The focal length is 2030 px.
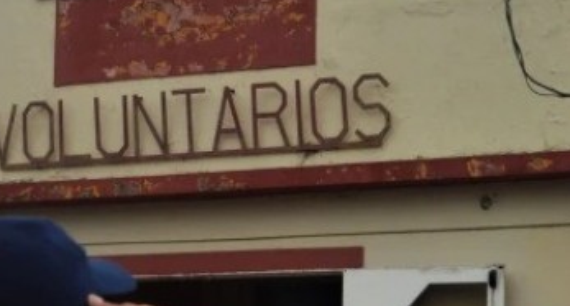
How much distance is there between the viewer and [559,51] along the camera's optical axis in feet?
46.9

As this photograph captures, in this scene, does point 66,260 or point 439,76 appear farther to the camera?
point 439,76

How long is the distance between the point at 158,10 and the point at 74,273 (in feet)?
42.9

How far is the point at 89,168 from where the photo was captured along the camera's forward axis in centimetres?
1617

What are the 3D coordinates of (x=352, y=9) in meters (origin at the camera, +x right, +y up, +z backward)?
(0.50, 1.07, -15.14)

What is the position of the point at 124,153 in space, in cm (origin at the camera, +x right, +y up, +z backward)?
(-127, -1, -1601)

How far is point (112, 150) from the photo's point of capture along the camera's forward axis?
16.1 metres

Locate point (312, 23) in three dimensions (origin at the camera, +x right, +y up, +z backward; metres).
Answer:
(0.21, 0.97, -15.32)

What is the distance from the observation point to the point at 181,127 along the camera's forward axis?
51.9 ft

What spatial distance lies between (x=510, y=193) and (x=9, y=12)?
4.57 metres

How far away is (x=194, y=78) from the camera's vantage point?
51.9ft

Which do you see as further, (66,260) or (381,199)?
(381,199)

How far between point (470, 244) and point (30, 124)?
388 cm

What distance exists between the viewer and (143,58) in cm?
1607

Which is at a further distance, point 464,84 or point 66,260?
point 464,84

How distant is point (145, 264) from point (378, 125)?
7.78 ft

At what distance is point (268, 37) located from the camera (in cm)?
1552

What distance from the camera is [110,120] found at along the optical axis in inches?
634

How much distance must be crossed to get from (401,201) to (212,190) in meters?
1.51

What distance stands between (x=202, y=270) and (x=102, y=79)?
1.76 metres

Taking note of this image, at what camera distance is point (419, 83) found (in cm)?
1482
